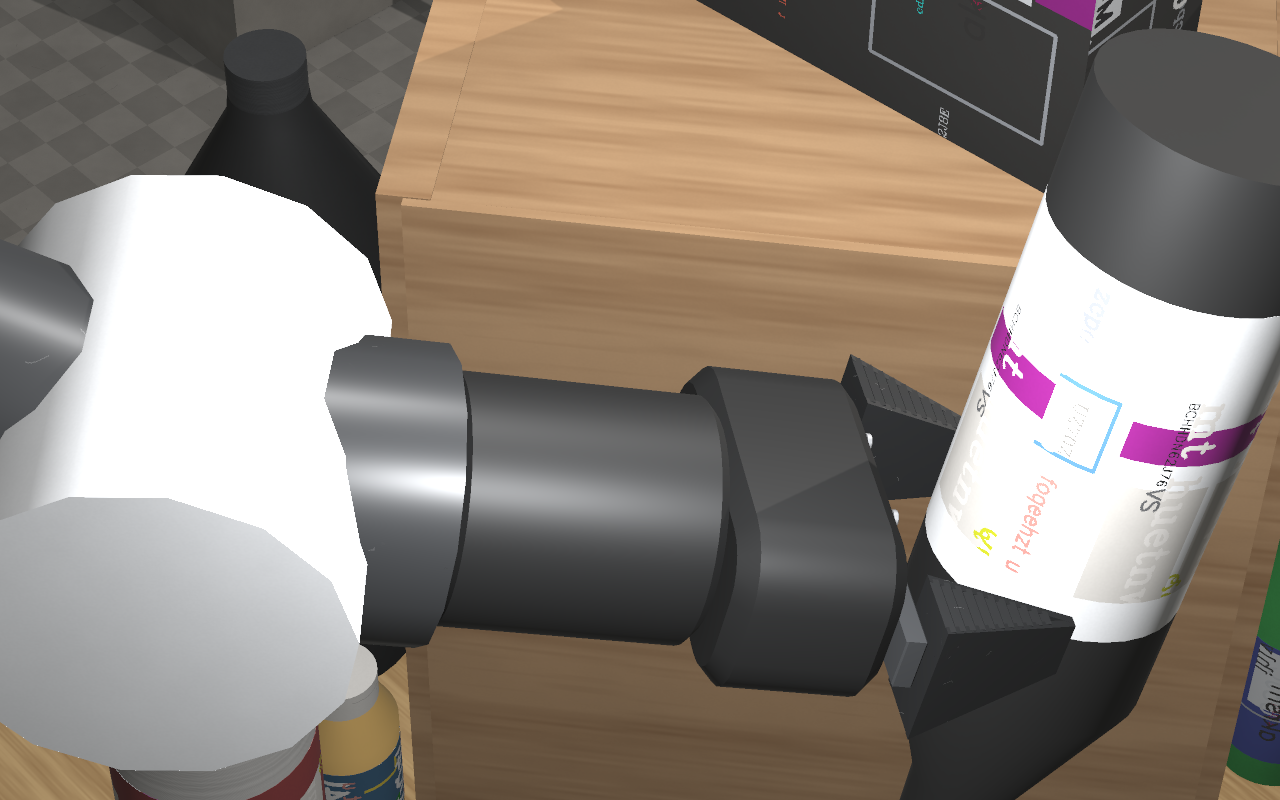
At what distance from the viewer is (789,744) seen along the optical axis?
1.152m

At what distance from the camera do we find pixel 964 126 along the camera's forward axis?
1000 mm

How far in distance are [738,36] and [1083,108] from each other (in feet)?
0.897

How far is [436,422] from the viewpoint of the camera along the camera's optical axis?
2.598ft

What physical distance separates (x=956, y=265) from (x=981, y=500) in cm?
15.0

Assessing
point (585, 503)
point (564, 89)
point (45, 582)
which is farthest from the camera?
point (564, 89)

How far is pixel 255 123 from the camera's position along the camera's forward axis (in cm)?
112.0

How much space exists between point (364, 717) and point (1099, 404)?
47.2 centimetres

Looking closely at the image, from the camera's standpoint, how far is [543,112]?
1.018 metres

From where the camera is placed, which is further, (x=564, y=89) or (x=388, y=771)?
(x=388, y=771)

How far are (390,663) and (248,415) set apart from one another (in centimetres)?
56.5

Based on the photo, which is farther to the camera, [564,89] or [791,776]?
[791,776]

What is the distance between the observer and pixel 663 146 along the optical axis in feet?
3.303

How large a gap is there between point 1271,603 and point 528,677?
298mm

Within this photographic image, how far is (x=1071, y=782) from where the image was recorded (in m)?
1.145

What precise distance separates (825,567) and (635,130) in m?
0.249

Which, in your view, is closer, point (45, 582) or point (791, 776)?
point (45, 582)

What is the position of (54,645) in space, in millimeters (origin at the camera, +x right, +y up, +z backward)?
(-146, -61, -771)

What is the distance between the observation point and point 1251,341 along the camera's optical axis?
2.596 feet

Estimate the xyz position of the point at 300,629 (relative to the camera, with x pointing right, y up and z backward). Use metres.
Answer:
(-0.084, -0.057, -0.765)

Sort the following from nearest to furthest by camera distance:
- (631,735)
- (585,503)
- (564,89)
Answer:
(585,503)
(564,89)
(631,735)

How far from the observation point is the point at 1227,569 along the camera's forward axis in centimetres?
105.2

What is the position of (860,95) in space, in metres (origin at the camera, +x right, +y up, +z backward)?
(0.073, 0.101, -1.026)
